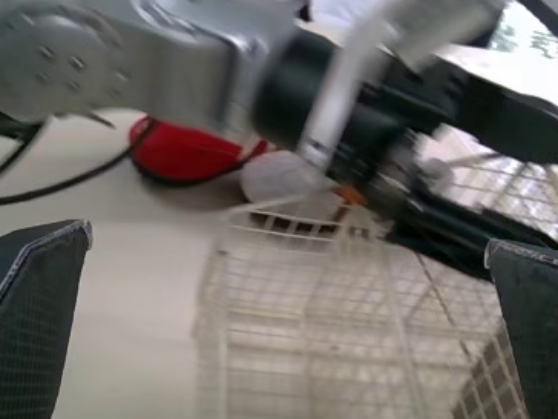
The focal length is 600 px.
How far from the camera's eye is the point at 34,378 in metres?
0.075

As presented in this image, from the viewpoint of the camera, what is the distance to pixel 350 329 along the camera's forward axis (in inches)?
14.58

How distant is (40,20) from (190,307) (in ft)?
0.644

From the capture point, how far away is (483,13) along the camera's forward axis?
0.196m

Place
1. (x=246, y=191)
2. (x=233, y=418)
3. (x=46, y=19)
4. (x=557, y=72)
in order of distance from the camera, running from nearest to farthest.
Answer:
(x=46, y=19), (x=233, y=418), (x=246, y=191), (x=557, y=72)

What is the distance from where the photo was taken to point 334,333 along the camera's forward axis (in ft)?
1.202

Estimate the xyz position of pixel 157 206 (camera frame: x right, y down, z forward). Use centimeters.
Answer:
(-8.4, -0.2, 41.4)

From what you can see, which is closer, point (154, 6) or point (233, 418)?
point (154, 6)

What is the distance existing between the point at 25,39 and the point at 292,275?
8.99 inches

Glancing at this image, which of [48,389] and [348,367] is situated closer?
[48,389]

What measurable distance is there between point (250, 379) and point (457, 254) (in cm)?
16.1

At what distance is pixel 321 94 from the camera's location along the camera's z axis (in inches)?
8.66

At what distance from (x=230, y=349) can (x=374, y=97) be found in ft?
0.609

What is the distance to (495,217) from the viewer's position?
220 mm

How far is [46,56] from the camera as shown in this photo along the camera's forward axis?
0.724ft

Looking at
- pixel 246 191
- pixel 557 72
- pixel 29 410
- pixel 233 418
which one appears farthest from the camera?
pixel 557 72

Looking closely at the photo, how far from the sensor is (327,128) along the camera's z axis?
0.218m

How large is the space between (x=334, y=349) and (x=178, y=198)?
15.3 centimetres

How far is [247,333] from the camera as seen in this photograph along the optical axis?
1.164ft

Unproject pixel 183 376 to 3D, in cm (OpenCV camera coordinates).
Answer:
(-5.3, 9.2, 32.5)

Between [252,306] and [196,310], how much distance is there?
0.034 meters

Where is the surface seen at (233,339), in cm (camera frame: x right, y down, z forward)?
(-2.6, 7.6, 34.9)

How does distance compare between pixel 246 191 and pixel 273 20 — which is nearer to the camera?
pixel 273 20
